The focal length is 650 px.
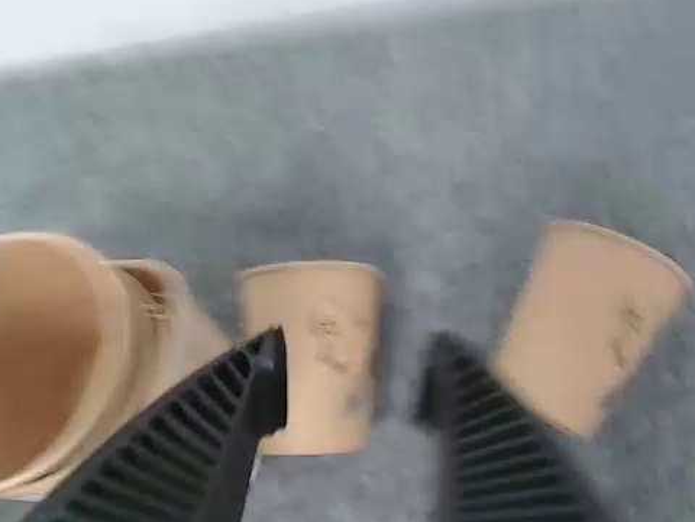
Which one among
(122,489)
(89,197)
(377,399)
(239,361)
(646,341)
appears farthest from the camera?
(89,197)

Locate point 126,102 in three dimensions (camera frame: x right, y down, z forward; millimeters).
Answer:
(-150, -108, 441)

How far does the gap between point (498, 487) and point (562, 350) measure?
0.701 ft

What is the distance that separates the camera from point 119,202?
40.9 centimetres

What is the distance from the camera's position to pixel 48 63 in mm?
463

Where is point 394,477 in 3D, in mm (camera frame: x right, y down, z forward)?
(24, 109, 331)

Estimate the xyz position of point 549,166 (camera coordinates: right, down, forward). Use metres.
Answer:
(0.121, -0.057, 0.394)

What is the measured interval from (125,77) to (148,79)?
1.7 centimetres

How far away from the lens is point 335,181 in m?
0.40

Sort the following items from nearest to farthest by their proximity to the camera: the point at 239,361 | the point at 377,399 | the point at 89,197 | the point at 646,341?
the point at 239,361
the point at 646,341
the point at 377,399
the point at 89,197

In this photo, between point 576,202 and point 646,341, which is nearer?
point 646,341

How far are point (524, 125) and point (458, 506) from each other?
352 mm

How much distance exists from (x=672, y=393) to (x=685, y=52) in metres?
0.22

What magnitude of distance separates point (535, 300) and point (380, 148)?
147 millimetres

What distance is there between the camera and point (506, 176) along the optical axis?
15.46 inches

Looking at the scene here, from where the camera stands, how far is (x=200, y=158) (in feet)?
1.37

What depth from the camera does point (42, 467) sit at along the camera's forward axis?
0.18m

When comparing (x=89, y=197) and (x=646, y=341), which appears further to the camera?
(x=89, y=197)

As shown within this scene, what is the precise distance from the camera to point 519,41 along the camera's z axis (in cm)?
43.3

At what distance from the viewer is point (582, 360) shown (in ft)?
0.94

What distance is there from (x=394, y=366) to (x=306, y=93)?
192mm

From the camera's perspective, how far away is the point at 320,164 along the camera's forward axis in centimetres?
40.6

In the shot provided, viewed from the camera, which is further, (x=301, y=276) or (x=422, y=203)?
(x=422, y=203)
